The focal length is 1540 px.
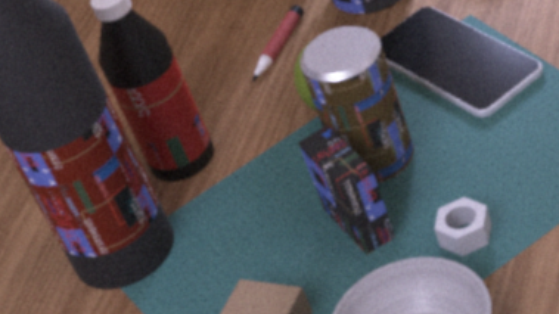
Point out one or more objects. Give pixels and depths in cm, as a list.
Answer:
- bottle (56,123): 116.0 cm
- can (359,98): 120.9 cm
- box (347,189): 117.1 cm

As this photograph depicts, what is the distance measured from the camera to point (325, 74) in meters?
1.20

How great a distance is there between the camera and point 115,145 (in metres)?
1.21

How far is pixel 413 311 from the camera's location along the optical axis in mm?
1151

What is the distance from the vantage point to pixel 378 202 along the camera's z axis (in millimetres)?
1193

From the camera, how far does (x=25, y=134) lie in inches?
45.87

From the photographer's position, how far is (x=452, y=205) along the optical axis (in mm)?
1199

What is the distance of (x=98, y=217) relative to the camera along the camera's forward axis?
4.009 ft

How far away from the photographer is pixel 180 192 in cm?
134.0
